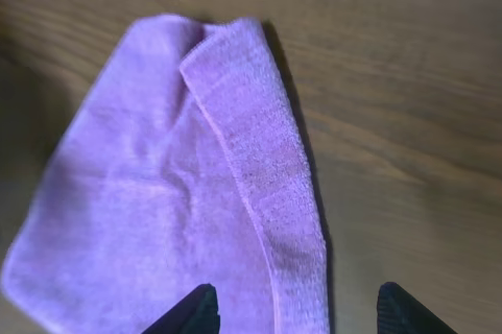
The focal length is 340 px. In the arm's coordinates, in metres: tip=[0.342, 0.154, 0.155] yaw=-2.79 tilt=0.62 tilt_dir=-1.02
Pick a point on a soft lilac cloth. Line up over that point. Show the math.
Soft lilac cloth: at (174, 209)
Spot straight below the gripper: (323, 270)
Gap right in the image ~ -0.123 m
Gap up in the image ~ 0.047 m
Image right, in the arm's axes = (cos(yaw), sin(yaw)) = (cos(-2.79), sin(-2.79)) = (-0.939, -0.344)
Image up, in the arm's axes = (-sin(yaw), cos(yaw)) = (0.344, -0.939)
Move = gap right * image right + gap up * image up = -0.123 * (-0.939, -0.344) + 0.047 * (0.344, -0.939) = (0.132, -0.002) m
Target = tip + move = (0.342, 0.154) + (0.132, -0.002) = (0.474, 0.152) m
Length of the move = sqrt(0.132**2 + (-0.002)**2) = 0.132 m
Lined up already (within 0.02 m)? 0.132 >= 0.02, so no
